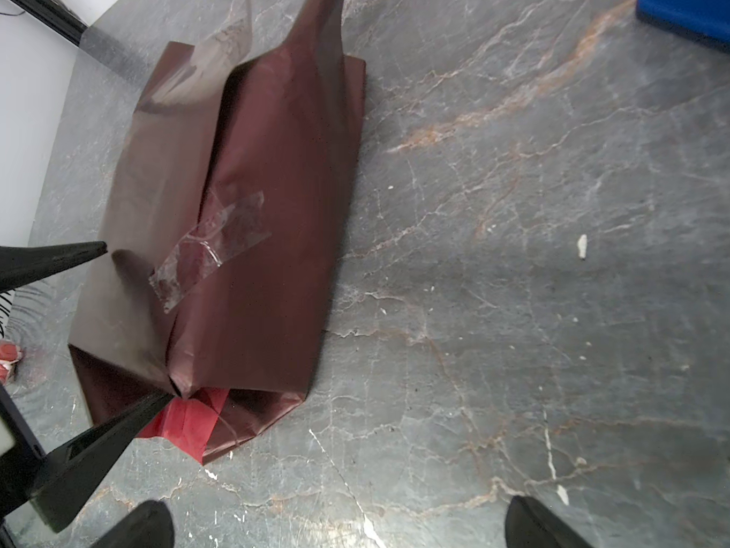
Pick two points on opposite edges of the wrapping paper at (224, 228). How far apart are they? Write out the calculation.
Actual span ~ 20.8 cm
Edges: (169, 439), (272, 50)
Apparent span = sqrt((272 - 169)**2 + (439 - 50)**2) = 402 px
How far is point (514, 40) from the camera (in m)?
0.18
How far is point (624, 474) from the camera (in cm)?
12.5
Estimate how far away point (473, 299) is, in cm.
16.6
